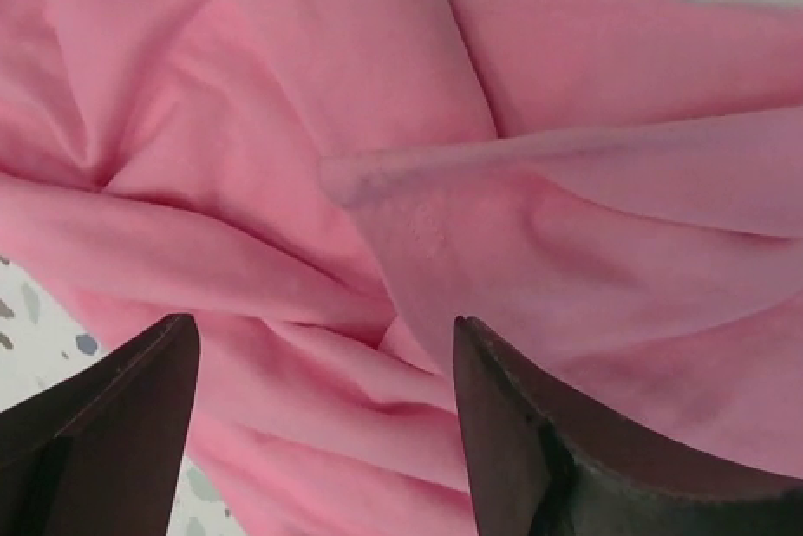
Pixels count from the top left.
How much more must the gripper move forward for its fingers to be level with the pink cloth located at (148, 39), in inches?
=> 5.7 in.
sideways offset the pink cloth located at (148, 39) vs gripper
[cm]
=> Left by 7.4 cm.
